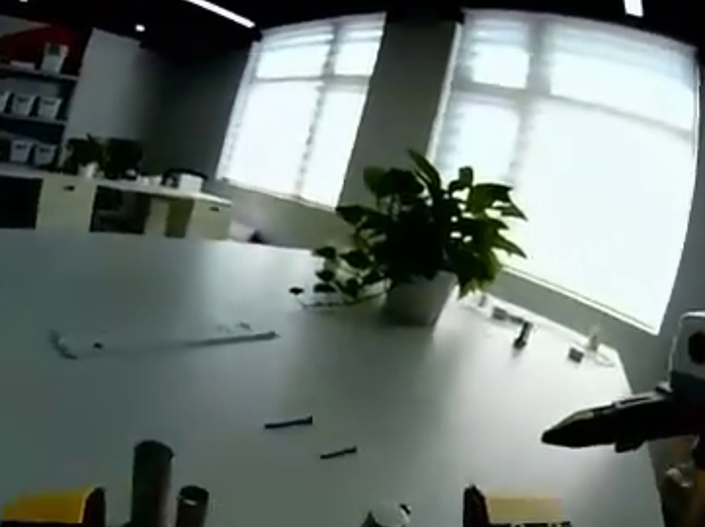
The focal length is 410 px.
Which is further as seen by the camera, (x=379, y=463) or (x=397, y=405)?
(x=397, y=405)

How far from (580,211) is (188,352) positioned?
2448mm

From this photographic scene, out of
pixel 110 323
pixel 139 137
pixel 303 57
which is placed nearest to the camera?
pixel 110 323

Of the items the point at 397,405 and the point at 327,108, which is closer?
the point at 397,405

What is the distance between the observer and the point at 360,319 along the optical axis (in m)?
0.772

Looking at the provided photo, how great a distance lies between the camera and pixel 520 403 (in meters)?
0.578

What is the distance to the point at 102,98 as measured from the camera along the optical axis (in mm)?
4460

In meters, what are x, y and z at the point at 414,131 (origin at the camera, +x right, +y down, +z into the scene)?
(0.472, -0.949, 2.869)

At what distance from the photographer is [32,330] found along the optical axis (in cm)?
32.8

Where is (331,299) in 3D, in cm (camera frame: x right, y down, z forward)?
(-4.4, 7.4, 84.6)

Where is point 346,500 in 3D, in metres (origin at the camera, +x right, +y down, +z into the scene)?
(0.002, 0.167, 0.260)

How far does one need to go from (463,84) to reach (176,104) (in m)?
4.092

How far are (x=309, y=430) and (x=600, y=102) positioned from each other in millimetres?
2720

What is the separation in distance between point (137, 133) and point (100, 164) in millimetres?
2589

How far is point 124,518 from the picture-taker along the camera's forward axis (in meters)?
0.173

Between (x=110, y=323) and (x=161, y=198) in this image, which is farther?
(x=161, y=198)

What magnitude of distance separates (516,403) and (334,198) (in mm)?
2996

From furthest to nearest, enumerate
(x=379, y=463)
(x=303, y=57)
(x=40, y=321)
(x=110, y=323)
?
(x=303, y=57), (x=110, y=323), (x=40, y=321), (x=379, y=463)

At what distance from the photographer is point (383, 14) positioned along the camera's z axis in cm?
322.1

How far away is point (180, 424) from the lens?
28.6cm

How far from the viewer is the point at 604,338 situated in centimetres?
205.6

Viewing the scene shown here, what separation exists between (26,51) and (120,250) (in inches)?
210.90

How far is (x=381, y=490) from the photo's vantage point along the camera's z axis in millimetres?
285
